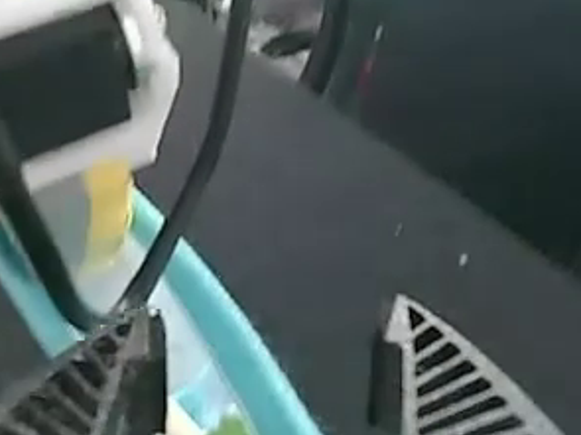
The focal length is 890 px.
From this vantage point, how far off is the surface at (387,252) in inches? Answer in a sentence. That's 19.1 inches.
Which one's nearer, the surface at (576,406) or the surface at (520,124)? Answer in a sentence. The closer one is the surface at (576,406).
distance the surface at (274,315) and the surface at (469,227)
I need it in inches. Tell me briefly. Roughly 5.9 inches.
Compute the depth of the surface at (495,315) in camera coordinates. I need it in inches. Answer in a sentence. I'd say 18.3 inches.
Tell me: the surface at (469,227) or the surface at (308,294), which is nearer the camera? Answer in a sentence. The surface at (308,294) is in front.
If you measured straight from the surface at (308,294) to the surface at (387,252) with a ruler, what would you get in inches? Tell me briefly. Best guess: 2.4 inches.
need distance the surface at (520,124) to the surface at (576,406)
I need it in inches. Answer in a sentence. I get 16.1 inches.
